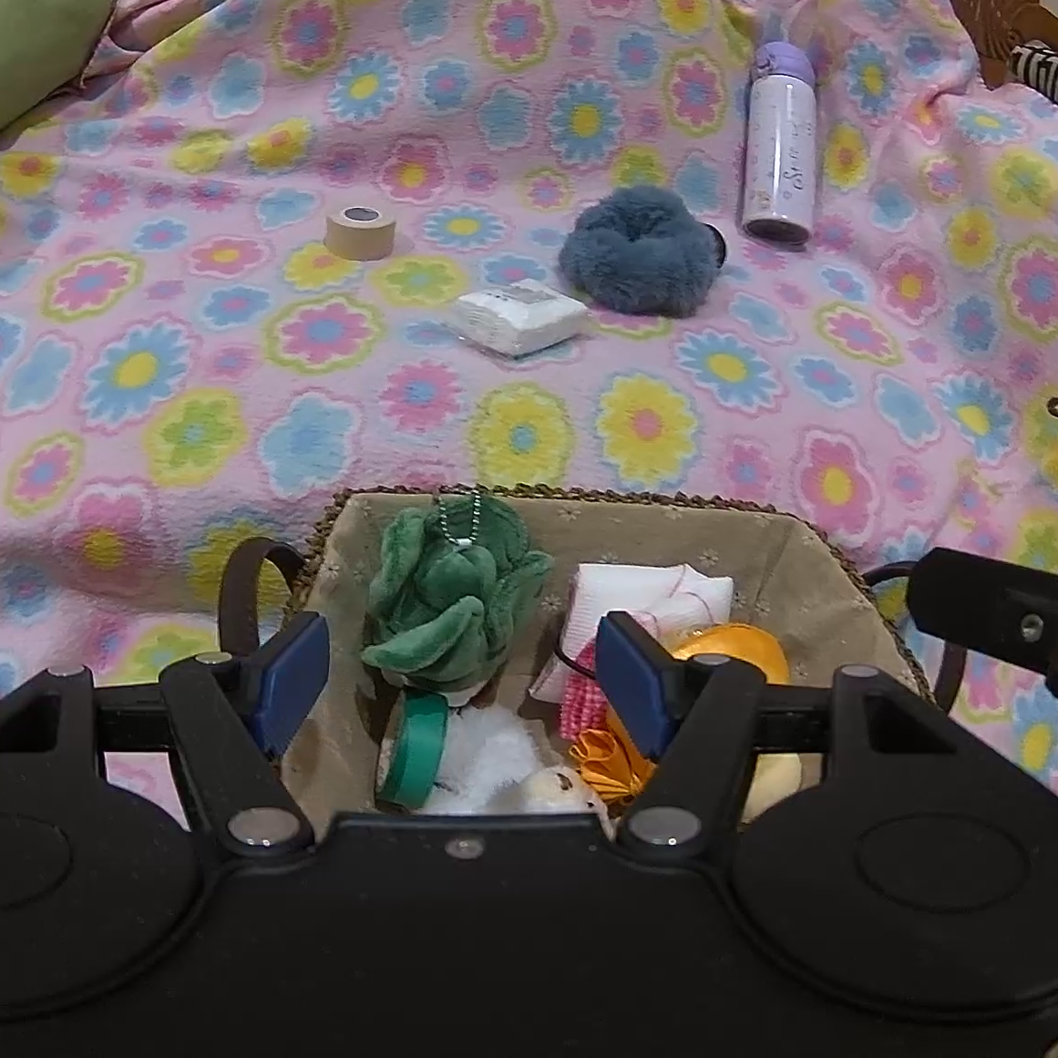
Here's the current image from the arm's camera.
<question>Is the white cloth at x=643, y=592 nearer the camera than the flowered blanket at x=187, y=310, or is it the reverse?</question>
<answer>The white cloth.</answer>
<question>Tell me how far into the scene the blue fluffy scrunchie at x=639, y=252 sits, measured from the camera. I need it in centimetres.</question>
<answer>40.0 centimetres.</answer>
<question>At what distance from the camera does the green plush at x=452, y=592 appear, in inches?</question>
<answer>9.9 inches.</answer>
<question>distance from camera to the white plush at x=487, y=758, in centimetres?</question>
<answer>26.0 centimetres.</answer>
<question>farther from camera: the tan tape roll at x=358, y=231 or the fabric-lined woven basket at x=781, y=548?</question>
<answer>The tan tape roll.</answer>
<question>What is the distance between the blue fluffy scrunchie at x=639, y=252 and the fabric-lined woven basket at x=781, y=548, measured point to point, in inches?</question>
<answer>8.0 inches.</answer>
